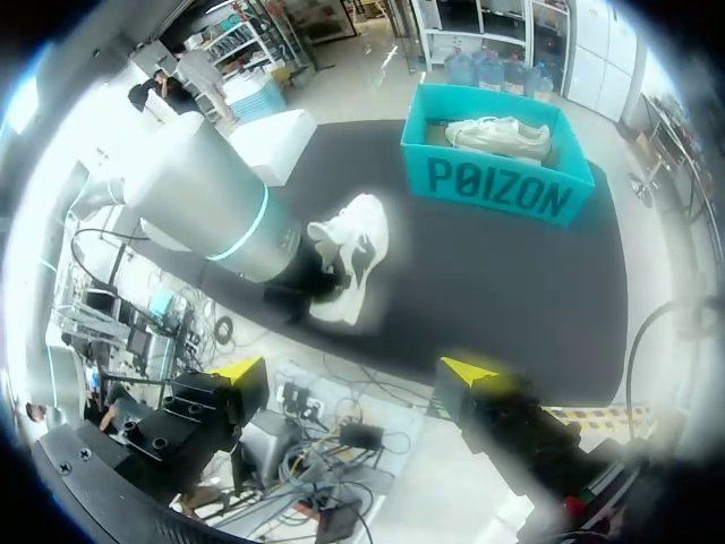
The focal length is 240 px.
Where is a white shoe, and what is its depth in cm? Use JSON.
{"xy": [360, 232], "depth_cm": 45.9}
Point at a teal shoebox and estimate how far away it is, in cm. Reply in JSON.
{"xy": [549, 193], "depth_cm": 33.4}
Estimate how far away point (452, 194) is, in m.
0.48
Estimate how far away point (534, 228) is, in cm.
41.6
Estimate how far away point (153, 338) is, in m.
1.35
